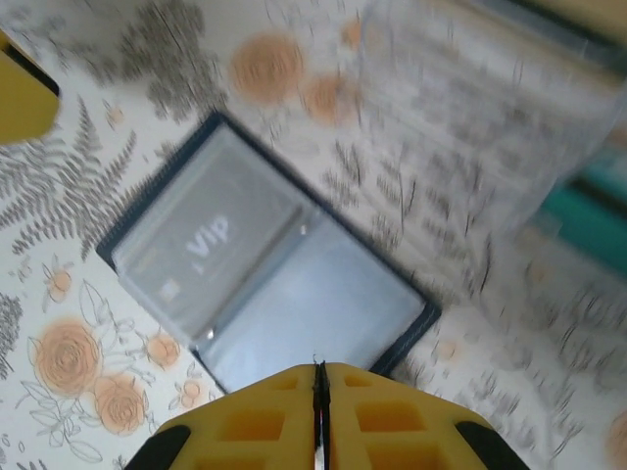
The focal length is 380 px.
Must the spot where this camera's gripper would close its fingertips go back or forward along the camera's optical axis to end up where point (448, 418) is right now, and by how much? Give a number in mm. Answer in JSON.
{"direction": "back", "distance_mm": 30}

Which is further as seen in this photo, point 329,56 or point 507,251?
point 329,56

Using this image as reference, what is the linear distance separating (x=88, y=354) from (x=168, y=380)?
1.96 inches

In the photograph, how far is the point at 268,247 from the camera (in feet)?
0.62

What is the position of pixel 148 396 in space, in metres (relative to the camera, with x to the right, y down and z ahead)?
(-0.090, 0.086, 0.202)

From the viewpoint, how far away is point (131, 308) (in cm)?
20.8

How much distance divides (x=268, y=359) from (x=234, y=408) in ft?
0.39

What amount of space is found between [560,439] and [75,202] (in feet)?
0.91

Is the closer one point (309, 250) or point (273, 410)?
point (273, 410)

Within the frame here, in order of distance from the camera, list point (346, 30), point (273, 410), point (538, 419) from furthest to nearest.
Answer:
1. point (346, 30)
2. point (538, 419)
3. point (273, 410)

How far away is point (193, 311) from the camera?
191 millimetres

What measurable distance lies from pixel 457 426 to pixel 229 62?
0.21 meters

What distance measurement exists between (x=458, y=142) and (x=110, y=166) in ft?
0.63

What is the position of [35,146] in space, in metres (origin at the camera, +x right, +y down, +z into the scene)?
(-0.168, -0.053, 0.227)

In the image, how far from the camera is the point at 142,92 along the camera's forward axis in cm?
21.9

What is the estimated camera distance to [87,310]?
0.21 m

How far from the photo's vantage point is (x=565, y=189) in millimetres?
147

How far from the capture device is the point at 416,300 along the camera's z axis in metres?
0.18

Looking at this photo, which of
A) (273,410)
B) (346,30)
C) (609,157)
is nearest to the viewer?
(273,410)

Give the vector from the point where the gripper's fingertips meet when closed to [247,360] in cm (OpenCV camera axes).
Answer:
(-3.5, 2.5, 9.1)

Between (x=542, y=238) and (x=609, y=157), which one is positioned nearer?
(x=609, y=157)

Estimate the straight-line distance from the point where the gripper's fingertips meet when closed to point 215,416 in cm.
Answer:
3.4

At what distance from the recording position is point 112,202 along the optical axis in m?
0.22

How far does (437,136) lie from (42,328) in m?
0.24

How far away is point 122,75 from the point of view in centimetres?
22.2

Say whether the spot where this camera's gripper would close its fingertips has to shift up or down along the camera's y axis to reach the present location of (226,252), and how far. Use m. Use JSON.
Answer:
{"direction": "up", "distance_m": 0.027}

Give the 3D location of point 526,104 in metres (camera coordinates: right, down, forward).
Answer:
(0.104, -0.064, 0.187)
